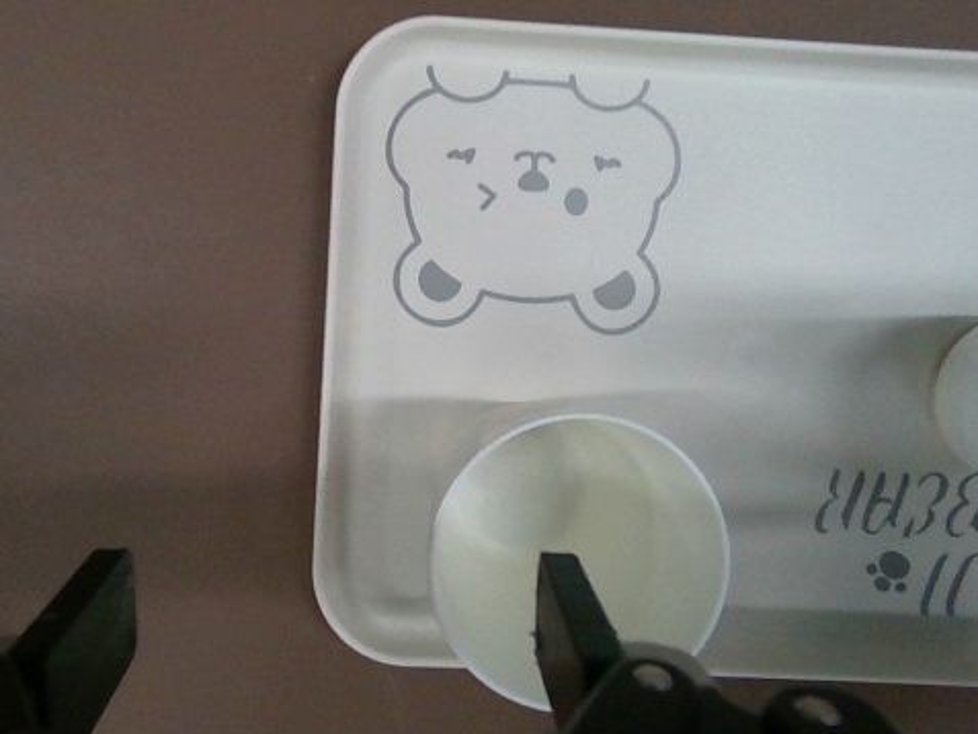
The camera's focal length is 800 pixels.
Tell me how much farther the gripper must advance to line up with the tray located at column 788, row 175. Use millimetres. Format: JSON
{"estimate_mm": 127}
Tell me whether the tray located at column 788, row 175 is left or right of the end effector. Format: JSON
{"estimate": "right"}
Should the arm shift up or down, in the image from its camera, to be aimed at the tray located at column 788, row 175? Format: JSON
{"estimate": "up"}
